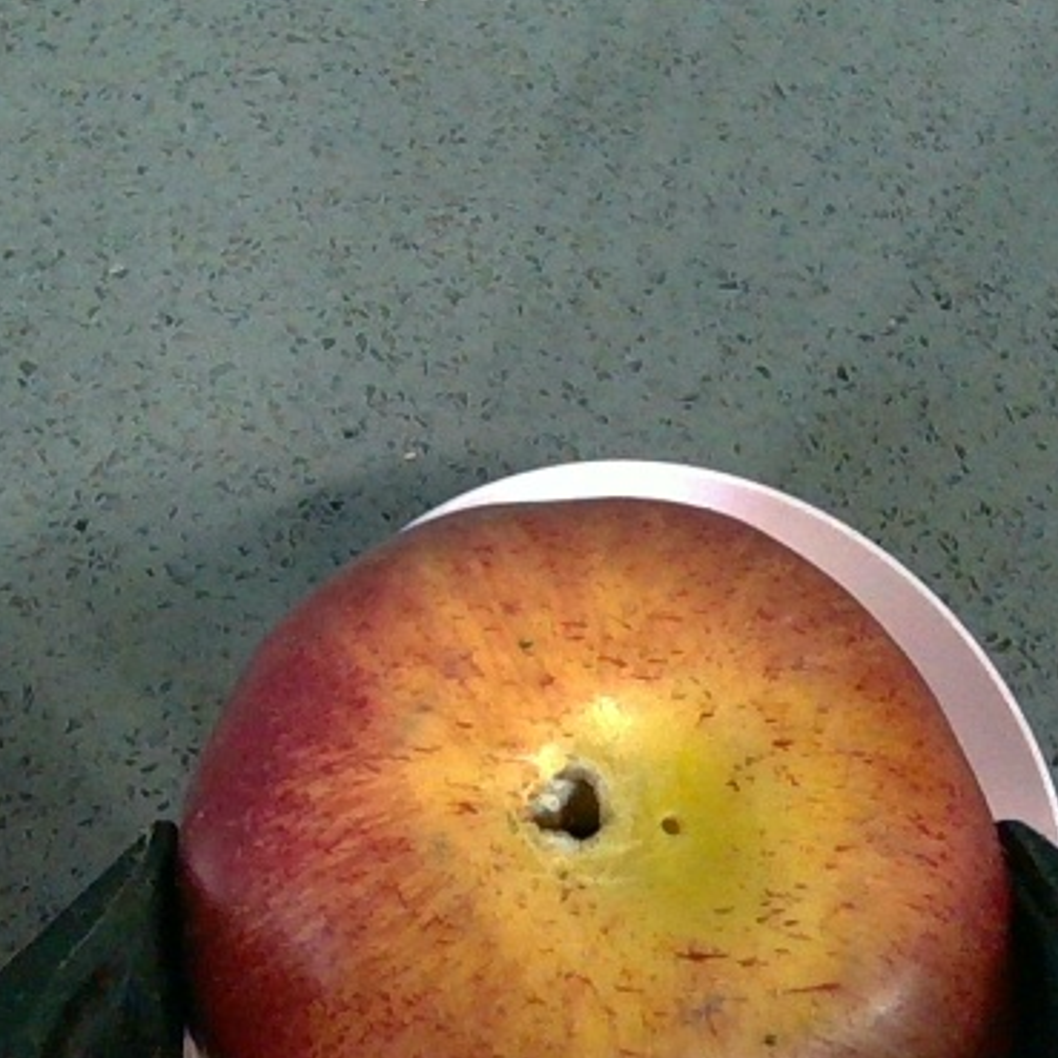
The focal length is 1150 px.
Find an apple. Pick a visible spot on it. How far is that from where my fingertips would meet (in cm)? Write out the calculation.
Where the fingertips would meet: at (568, 869), depth ≈ 10.2 cm
Apple: at (600, 898), depth ≈ 8.0 cm
Forward = object depth - fingertip depth = 8.0 - 10.2 = -2.2 cm
Right of the fingertips ≈ 0.0 cm
Down from the fingertips ≈ -0.2 cm
Straight-line distance = sqrt(forward^2 + right^2 + down^2) = sqrt((-2.2)^2 + 0.0^2 + (-0.2)^2) = 2.2 cm
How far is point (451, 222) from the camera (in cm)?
24.7
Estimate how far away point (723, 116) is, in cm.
27.2
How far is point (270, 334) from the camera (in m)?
0.229
